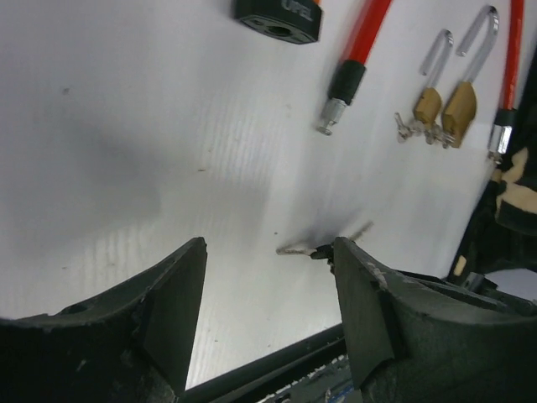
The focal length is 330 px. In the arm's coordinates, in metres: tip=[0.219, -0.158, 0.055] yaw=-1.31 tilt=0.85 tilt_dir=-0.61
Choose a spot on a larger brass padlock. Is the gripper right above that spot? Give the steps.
Larger brass padlock: pixel (459, 113)
Spot straight below the gripper: (212, 212)
Error right in the image ≈ 0.287 m
Error up in the image ≈ 0.034 m
Image right, in the arm's axes = (cos(yaw), sin(yaw)) = (cos(-1.31), sin(-1.31)) = (0.258, -0.966)
Image up, in the arm's axes = (-sin(yaw), cos(yaw)) = (0.966, 0.258)
Move = error right × image right + error up × image up = 0.287 × (0.258, -0.966) + 0.034 × (0.966, 0.258) = (0.107, -0.268) m
New position = tip + move = (0.219, -0.158) + (0.107, -0.268) = (0.326, -0.426) m
Length of the move = √(0.107² + (-0.268)²) = 0.289 m
Lined up (within 0.02 m)? 0.289 ≥ 0.02, so no
